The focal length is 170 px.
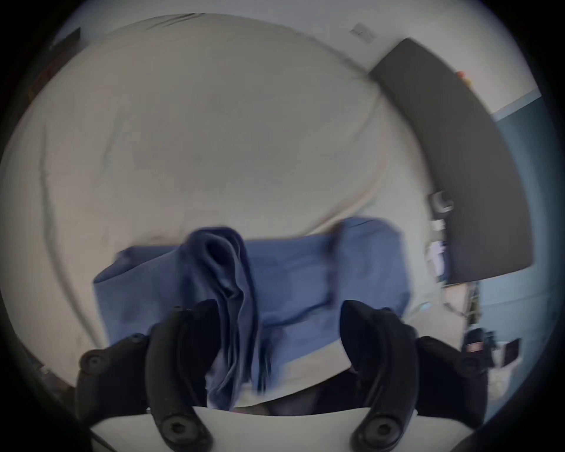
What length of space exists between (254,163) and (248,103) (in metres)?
0.130

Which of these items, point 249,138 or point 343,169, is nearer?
point 249,138

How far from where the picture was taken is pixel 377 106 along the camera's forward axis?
50.8cm

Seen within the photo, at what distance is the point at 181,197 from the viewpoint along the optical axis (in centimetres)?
16.1

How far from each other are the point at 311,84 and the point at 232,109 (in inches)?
10.75

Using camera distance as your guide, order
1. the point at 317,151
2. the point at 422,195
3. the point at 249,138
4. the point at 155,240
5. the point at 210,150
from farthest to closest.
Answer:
the point at 422,195 → the point at 317,151 → the point at 249,138 → the point at 210,150 → the point at 155,240

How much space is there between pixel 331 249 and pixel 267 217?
0.320ft

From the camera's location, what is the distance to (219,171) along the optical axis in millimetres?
186

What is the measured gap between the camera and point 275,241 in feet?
0.638

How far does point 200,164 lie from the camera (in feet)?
0.585

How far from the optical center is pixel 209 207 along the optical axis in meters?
0.173

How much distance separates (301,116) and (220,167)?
197mm

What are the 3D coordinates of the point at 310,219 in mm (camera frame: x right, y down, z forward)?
(37, -10, 224)

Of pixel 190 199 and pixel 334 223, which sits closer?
pixel 190 199

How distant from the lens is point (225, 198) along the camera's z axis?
18.3 cm

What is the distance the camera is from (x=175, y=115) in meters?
0.174

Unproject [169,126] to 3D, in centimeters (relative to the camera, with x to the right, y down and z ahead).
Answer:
(-15.5, -13.6, 16.8)

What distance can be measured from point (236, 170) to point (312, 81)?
15.14 inches

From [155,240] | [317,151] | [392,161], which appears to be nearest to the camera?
[155,240]

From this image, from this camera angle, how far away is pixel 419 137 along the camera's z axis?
589 millimetres

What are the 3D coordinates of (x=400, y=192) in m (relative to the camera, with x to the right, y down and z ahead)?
(0.315, -0.092, 0.372)

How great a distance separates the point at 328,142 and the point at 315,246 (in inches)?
7.88

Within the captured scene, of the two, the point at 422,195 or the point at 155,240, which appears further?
the point at 422,195
